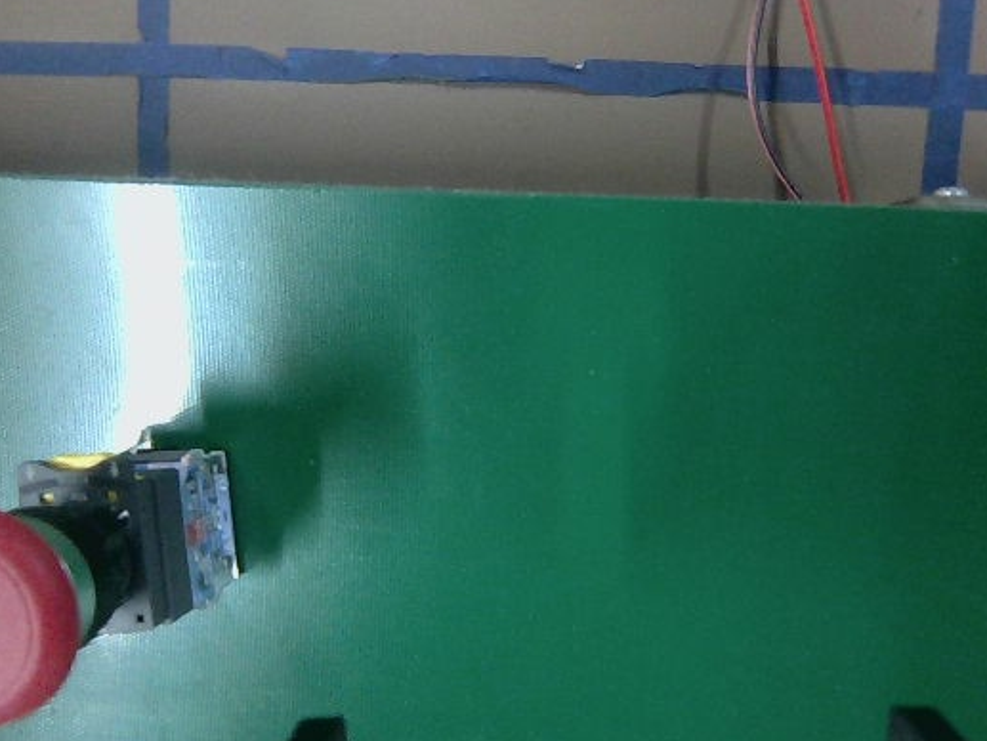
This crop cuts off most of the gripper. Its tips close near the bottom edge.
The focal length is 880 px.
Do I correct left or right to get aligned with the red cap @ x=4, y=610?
left

